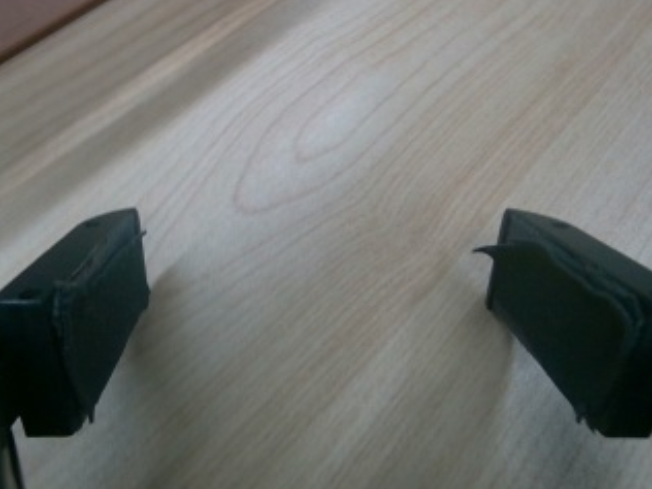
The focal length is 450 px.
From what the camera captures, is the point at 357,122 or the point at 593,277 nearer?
the point at 593,277

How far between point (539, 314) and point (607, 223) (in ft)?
0.18

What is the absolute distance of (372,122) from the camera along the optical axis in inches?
4.94

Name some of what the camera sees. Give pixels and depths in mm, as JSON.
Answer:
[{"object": "counter", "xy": [343, 151], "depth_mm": 121}]

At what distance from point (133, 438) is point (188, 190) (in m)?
0.06

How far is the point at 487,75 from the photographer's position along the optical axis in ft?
0.45

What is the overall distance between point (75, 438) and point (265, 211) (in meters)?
0.07

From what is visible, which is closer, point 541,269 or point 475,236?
point 541,269

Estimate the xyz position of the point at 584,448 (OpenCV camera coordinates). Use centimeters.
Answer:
(5.2, 4.1, 9.5)

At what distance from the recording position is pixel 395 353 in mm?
100

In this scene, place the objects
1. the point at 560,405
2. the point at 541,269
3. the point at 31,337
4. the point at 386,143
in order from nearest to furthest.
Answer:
the point at 31,337 → the point at 541,269 → the point at 560,405 → the point at 386,143

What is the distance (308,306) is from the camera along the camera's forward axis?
103 mm

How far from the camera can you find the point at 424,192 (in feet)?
0.39

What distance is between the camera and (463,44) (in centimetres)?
14.0

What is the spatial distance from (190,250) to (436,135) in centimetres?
7.3

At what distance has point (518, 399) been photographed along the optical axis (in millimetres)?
98

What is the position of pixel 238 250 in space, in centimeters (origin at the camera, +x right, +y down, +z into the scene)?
(-2.1, 0.1, 10.7)

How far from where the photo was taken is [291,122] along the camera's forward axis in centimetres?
12.3
